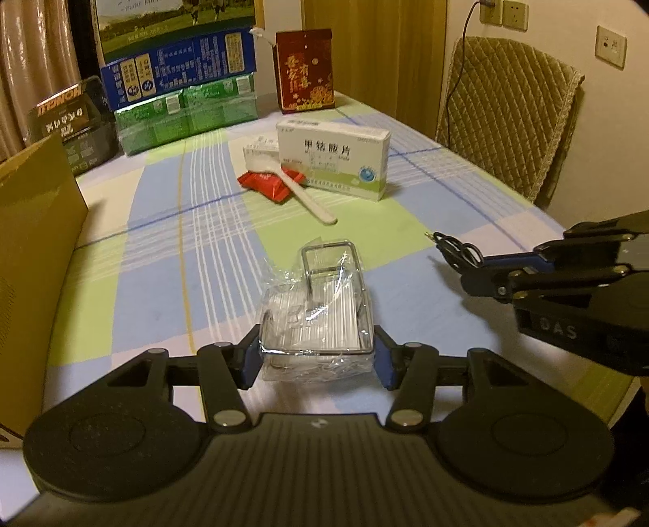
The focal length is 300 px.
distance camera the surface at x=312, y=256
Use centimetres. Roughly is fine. Depth: 17 cm.
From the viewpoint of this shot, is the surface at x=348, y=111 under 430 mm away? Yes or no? No.
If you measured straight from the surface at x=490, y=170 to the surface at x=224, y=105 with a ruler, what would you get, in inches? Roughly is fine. approx 28 in
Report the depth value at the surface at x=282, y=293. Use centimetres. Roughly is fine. It's roughly 16 cm from the lens.
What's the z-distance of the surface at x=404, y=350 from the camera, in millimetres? Looks like 104 mm.
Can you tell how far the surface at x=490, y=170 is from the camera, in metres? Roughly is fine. Roughly 0.74 m from the viewpoint.
